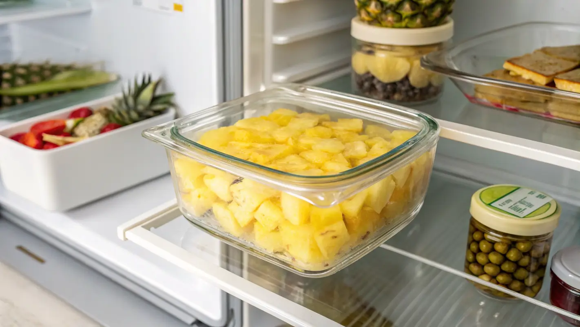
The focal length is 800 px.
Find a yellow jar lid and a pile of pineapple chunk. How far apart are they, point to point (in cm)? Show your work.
Yellow jar lid: at (515, 210), depth ~ 69.9 cm
Pile of pineapple chunk: at (299, 157), depth ~ 62.8 cm
Gap in the image plane ~ 19.6 cm
Depth gap = 69.9 - 62.8 = 7.1 cm
Straight-line distance = sqrt(gap in the image plane**2 + depth gap**2) = sqrt(19.6**2 + 7.1**2) = 20.8 cm
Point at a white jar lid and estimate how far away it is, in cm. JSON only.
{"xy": [401, 34], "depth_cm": 73.3}
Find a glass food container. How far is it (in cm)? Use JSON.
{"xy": [301, 172], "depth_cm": 60.0}
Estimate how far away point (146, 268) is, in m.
0.946
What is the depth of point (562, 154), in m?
0.628
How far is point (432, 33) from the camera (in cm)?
73.9
